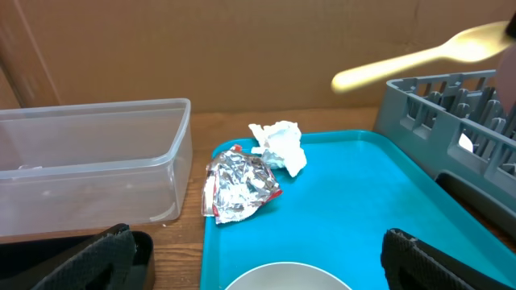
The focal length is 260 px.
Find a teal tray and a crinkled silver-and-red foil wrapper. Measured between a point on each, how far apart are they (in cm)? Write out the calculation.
Teal tray: at (360, 192), depth ≈ 35.7 cm
Crinkled silver-and-red foil wrapper: at (240, 188), depth ≈ 31.9 cm
Gap across the image ≈ 16.2 cm
Depth gap = 35.7 - 31.9 = 3.8 cm
Distance = √(gap across the image² + depth gap²) = √(16.2² + 3.8²) = 16.6 cm
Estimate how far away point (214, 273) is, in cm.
25.7
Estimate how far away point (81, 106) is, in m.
0.400
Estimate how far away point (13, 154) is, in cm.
41.7
